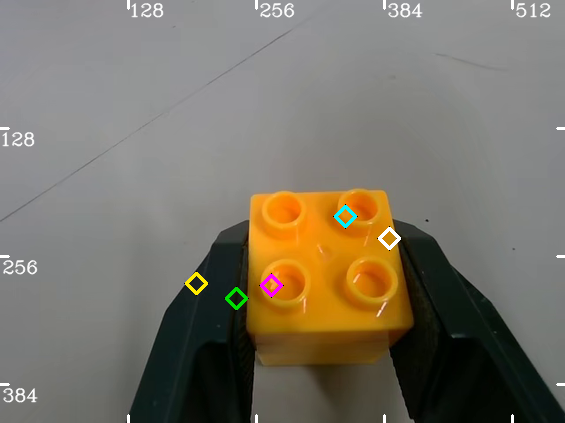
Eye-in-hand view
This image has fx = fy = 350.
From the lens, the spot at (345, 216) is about 0.076 m away.
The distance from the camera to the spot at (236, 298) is 0.064 m.
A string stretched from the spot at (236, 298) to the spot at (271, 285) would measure 0.009 m.
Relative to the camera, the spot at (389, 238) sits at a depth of 0.077 m.
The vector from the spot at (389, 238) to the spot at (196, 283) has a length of 0.042 m.
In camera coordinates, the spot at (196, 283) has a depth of 0.068 m.
